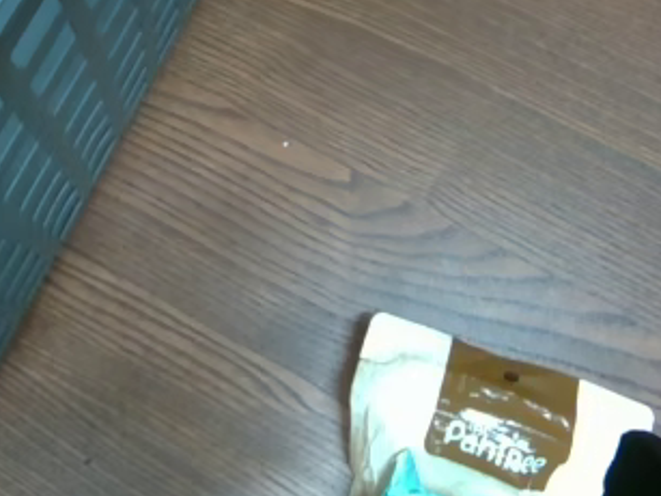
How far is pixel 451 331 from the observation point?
416 mm

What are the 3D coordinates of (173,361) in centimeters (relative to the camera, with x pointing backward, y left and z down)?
(-39.6, 9.0, 6.4)

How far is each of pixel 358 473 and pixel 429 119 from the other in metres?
0.211

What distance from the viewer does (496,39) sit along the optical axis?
0.449m

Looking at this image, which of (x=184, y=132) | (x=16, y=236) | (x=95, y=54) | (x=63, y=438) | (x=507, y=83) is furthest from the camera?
(x=507, y=83)

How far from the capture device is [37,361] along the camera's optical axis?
1.271 feet

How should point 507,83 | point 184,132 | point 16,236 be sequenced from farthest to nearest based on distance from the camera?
point 507,83, point 184,132, point 16,236

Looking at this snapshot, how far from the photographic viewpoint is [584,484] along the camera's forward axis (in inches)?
14.69

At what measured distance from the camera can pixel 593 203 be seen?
43.8cm

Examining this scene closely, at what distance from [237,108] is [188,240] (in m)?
0.087

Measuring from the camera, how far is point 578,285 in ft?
1.405

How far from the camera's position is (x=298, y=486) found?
0.393 metres

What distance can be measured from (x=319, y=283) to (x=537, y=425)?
0.451 feet

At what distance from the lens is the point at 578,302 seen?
1.399 feet

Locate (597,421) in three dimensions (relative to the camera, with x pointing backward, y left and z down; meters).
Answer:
(-0.380, -0.137, 0.089)

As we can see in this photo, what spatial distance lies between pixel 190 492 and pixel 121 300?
11.3 cm

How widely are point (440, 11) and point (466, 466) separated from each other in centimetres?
27.4

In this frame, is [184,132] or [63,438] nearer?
[63,438]

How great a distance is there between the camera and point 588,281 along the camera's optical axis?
1.409 feet

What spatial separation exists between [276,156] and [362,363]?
0.132 m

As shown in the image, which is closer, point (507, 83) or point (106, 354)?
point (106, 354)

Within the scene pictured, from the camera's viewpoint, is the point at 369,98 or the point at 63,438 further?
the point at 369,98

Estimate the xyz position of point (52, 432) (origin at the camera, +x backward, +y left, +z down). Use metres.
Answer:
(-0.383, 0.156, 0.103)
